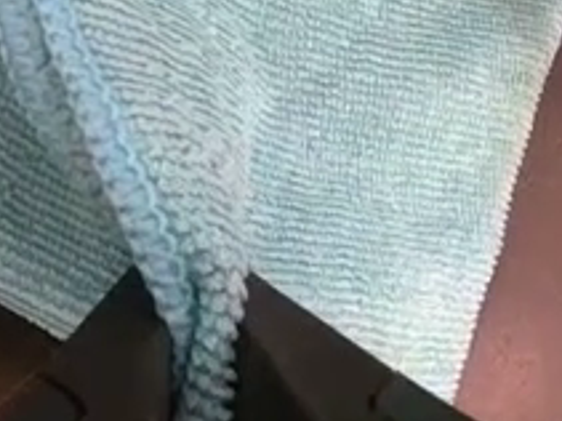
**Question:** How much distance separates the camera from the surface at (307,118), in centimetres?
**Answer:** 17.0 centimetres

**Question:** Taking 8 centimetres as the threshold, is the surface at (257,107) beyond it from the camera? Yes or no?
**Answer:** Yes

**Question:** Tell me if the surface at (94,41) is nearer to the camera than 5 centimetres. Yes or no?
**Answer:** No

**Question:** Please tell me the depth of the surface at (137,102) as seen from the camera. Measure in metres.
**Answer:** 0.111 metres

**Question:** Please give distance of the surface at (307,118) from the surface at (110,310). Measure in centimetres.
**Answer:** 8.9 centimetres

